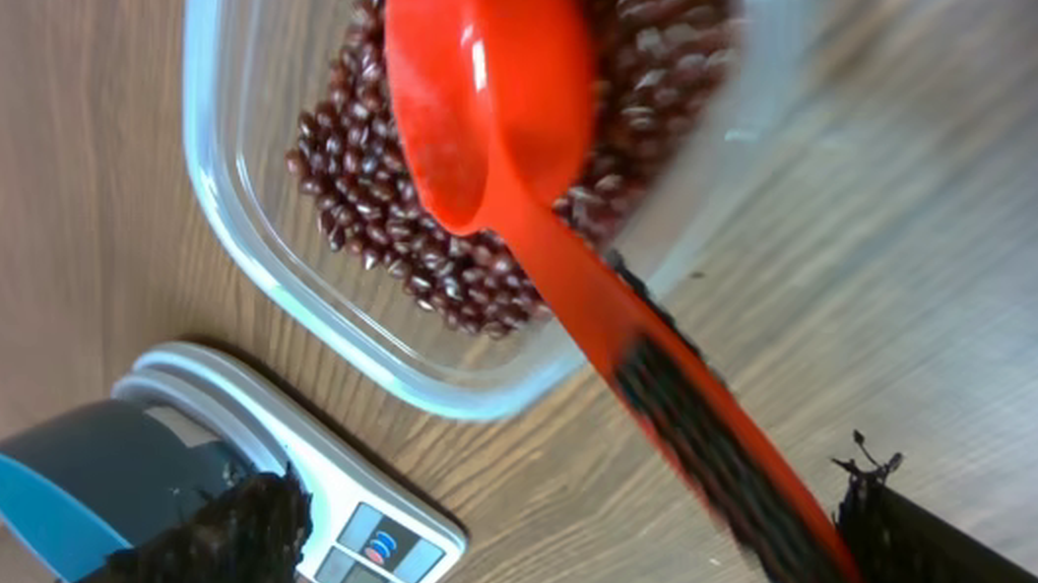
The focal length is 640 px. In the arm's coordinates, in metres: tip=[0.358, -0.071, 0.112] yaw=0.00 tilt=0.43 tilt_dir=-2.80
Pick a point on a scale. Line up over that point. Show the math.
Scale: pixel (383, 546)
Going straight down, the gripper lands at: (745, 189)
Error right in the picture ≈ -0.169 m
Error up in the picture ≈ -0.248 m
Picture right, in the arm's axes = (cos(yaw), sin(yaw)) = (cos(0.00), sin(0.00)) = (1.000, 0.000)
Picture up, in the arm's axes = (-sin(yaw), cos(yaw)) = (0.000, 1.000)
Move = error right · picture right + error up · picture up = -0.169 · (1.000, 0.000) + (-0.248) · (0.000, 1.000) = (-0.169, -0.248) m
Goal = tip + move = (0.358, -0.071) + (-0.169, -0.248) = (0.189, -0.319) m
Distance to move = √((-0.169)² + (-0.248)²) = 0.300 m
Lined up to begin with (within 0.02 m)? 0.300 ≥ 0.02, so no
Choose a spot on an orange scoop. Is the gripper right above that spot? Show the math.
Orange scoop: pixel (489, 44)
Going straight down, the gripper lands at: (745, 189)
Error right in the picture ≈ -0.049 m
Error up in the picture ≈ 0.049 m
Picture right, in the arm's axes = (cos(yaw), sin(yaw)) = (cos(0.00), sin(0.00)) = (1.000, 0.000)
Picture up, in the arm's axes = (-sin(yaw), cos(yaw)) = (0.000, 1.000)
Move = error right · picture right + error up · picture up = -0.049 · (1.000, 0.000) + 0.049 · (0.000, 1.000) = (-0.049, 0.049) m
Goal = tip + move = (0.358, -0.071) + (-0.049, 0.049) = (0.309, -0.022) m
Distance to move = √((-0.049)² + 0.049²) = 0.069 m
Lined up (within 0.02 m)? 0.069 ≥ 0.02, so no
